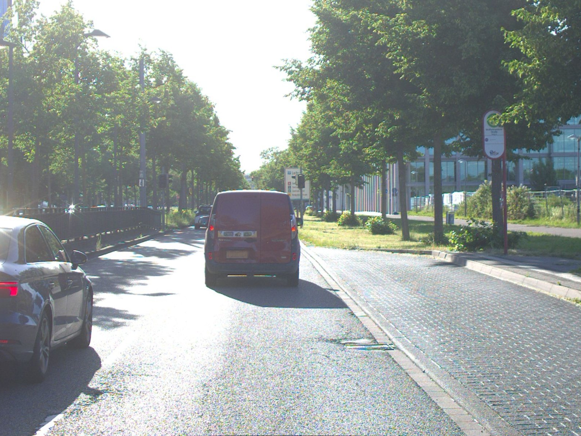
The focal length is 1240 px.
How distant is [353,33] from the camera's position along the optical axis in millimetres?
40447

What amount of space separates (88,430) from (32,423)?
47 cm

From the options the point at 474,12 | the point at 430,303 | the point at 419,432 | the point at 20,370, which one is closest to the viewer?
the point at 419,432

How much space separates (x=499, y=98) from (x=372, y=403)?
22702 mm

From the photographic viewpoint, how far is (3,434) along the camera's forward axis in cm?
823

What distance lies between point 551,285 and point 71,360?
10374mm

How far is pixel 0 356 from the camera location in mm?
9232

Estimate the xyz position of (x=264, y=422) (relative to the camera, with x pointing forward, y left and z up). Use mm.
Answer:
(8786, 186, -1432)

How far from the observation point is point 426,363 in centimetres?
1216

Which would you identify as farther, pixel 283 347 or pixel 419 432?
pixel 283 347

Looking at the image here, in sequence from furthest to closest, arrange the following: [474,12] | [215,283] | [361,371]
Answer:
[474,12]
[215,283]
[361,371]

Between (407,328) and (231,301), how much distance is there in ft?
15.1

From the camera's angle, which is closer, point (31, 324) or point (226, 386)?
point (31, 324)

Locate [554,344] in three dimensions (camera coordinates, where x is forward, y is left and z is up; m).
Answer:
(13.10, -2.77, -1.32)

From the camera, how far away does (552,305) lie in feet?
57.7

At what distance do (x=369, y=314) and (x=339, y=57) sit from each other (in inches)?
1027

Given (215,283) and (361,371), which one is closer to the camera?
(361,371)

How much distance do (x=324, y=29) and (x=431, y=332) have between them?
27.9m

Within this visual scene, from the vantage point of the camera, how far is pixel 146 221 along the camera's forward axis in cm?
5096

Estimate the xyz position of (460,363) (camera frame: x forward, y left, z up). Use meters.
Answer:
(11.91, -1.63, -1.39)

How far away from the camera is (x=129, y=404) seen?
31.2 feet

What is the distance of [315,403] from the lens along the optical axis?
9620mm

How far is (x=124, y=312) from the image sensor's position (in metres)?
17.2
